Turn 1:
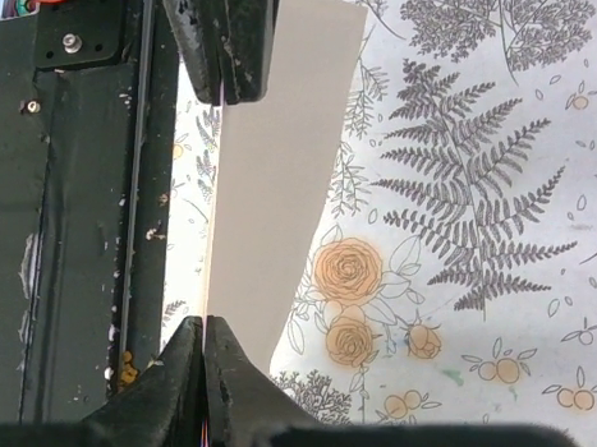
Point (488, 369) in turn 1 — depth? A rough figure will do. roughly 12 inches
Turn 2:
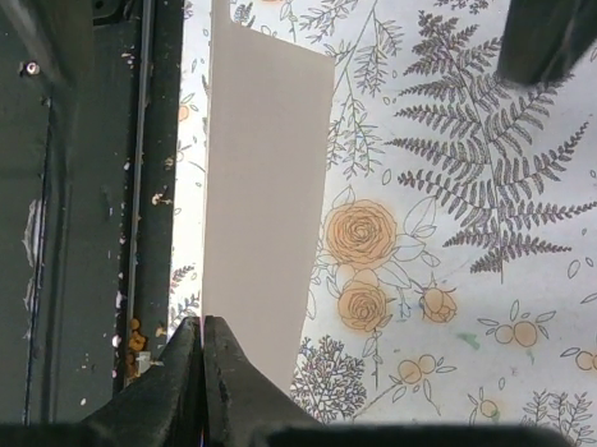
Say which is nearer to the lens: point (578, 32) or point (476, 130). point (578, 32)
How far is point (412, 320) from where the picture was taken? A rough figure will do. roughly 12 inches
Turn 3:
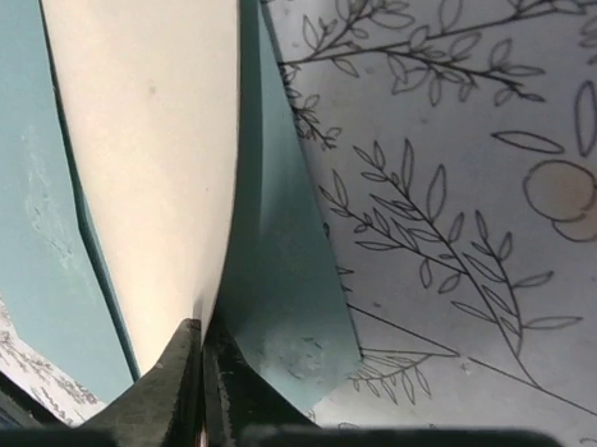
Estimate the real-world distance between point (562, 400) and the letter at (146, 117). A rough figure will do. roughly 4 inches
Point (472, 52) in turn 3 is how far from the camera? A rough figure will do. roughly 3 inches
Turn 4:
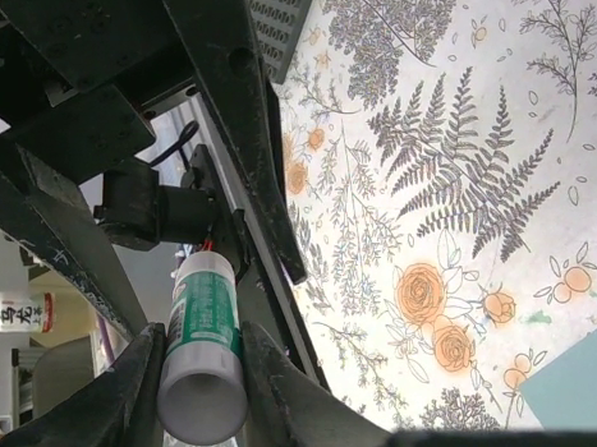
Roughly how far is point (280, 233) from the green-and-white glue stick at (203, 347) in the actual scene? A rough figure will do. roughly 3 inches
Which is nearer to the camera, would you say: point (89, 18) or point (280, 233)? point (89, 18)
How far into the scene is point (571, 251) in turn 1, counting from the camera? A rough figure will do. roughly 13 inches
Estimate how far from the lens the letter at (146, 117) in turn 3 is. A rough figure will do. roughly 5 inches
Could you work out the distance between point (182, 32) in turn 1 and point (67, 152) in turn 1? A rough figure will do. roughly 13 inches
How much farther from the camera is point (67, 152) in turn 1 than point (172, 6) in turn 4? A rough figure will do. 9 inches
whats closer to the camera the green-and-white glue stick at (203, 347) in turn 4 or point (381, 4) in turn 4 the green-and-white glue stick at (203, 347) in turn 4
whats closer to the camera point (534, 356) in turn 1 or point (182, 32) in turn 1 point (182, 32) in turn 1
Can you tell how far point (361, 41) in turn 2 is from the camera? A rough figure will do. roughly 14 inches
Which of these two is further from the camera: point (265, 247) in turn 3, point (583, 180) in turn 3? point (265, 247) in turn 3
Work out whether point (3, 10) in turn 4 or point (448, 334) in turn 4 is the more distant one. point (448, 334) in turn 4
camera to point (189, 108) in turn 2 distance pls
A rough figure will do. roughly 14 inches
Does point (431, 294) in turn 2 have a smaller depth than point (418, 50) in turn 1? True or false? true
